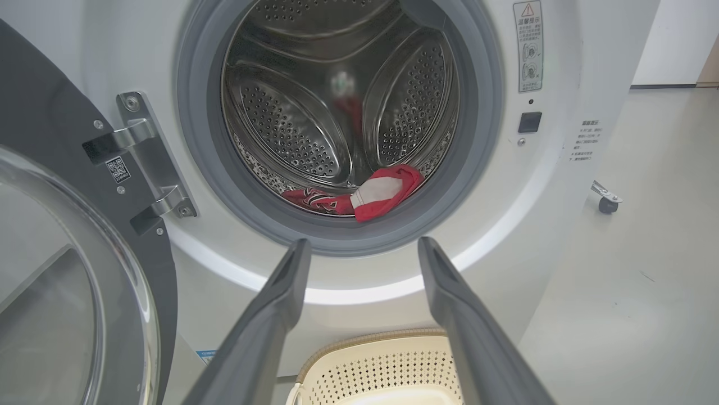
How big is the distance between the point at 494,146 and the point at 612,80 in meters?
0.11

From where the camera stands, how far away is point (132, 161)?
0.24 m

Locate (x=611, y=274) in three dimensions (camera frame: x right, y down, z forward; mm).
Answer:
(755, 181, 800)

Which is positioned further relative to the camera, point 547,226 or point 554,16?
point 547,226

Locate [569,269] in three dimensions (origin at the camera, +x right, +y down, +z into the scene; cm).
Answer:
(62.0, 16.4, 79.9)

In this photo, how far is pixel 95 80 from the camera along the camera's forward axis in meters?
0.23

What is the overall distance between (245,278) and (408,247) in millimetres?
222

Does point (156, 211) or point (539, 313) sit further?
point (539, 313)

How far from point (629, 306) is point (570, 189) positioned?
69.1cm

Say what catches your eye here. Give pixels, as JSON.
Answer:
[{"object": "steel drum", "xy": [358, 161]}]

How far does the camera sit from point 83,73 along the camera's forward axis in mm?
222

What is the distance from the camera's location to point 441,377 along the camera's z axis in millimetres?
442

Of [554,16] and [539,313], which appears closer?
[554,16]

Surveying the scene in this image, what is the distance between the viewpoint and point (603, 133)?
0.881 feet

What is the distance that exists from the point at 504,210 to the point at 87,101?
16.45 inches

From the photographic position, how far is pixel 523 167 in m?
0.30

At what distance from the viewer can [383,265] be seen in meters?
0.38

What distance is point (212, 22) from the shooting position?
0.730 ft
